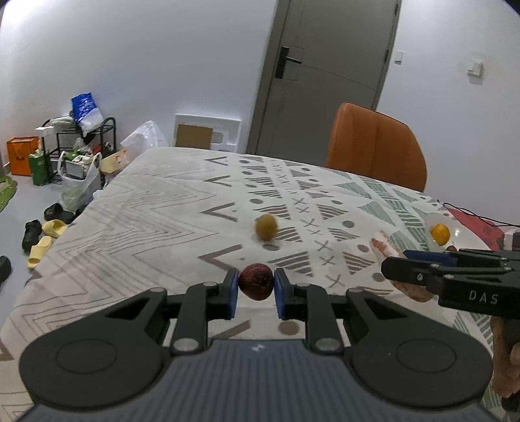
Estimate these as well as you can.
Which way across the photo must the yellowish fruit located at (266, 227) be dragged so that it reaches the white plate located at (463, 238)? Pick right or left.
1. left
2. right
2
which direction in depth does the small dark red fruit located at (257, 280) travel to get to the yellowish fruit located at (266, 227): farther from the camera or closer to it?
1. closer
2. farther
2
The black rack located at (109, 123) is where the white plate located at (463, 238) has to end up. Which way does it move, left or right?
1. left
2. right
1
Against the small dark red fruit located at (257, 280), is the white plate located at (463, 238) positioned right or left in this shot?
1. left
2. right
2
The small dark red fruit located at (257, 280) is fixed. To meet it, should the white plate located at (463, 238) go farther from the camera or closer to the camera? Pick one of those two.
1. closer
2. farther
1
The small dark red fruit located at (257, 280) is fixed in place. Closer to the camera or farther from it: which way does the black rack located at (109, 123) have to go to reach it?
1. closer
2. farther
1
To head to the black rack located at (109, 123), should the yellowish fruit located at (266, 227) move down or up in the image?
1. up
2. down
1
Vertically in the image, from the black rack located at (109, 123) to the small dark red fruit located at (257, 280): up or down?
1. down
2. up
1
